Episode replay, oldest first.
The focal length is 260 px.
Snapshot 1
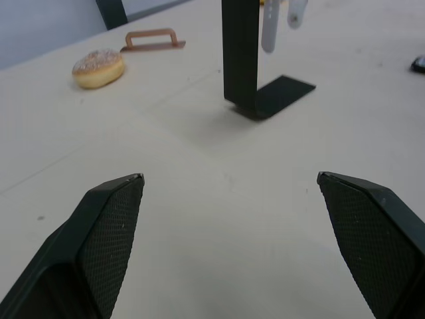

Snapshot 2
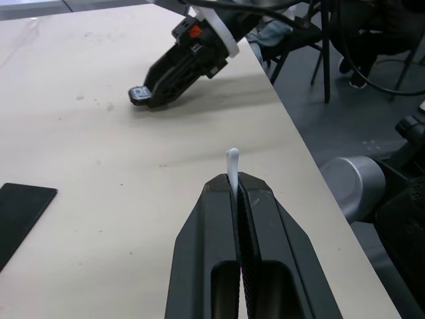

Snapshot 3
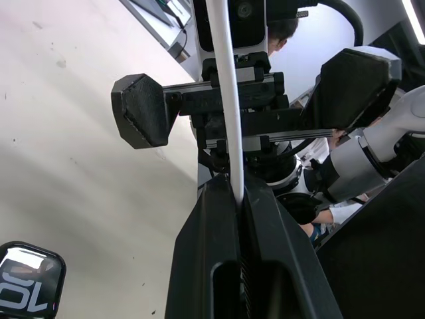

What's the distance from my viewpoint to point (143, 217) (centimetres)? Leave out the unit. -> 23.8
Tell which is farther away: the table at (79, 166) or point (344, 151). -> point (344, 151)
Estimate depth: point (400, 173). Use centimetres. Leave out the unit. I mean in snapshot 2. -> 35.5
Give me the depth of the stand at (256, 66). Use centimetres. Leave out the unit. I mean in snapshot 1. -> 25.5
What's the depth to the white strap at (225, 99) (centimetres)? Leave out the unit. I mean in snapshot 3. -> 6.5
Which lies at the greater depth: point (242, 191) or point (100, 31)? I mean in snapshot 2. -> point (100, 31)
